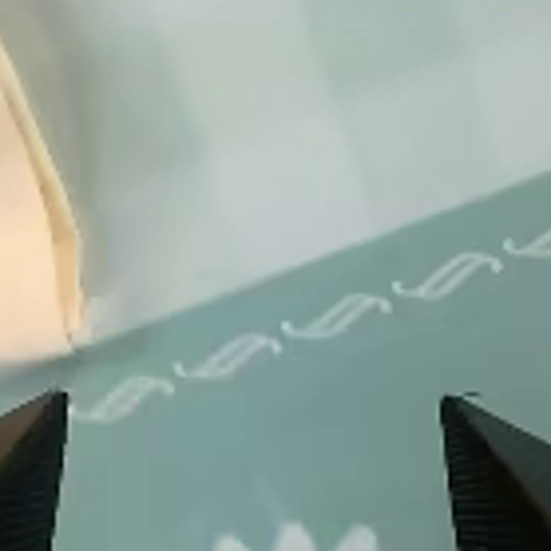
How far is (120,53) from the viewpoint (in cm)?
26.2

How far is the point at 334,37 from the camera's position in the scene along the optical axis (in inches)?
10.37

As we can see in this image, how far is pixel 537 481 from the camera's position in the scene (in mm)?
94

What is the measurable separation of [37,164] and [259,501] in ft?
0.399

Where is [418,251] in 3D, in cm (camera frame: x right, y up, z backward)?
(4.2, 0.7, -27.8)

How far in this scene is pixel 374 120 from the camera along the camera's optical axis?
0.269 meters

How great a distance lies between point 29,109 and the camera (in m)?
0.265

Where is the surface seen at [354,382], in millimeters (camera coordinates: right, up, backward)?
(24, -32, -287)

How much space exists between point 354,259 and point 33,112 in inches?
3.94

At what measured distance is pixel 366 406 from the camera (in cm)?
28.9

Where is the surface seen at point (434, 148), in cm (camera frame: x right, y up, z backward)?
(4.5, 3.6, -27.2)

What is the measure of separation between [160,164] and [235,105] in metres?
0.027

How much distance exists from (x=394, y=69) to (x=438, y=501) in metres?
0.133

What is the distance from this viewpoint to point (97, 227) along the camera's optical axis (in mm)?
274

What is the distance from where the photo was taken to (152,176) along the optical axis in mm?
271

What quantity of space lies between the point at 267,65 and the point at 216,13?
0.065ft

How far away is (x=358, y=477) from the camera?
0.964ft
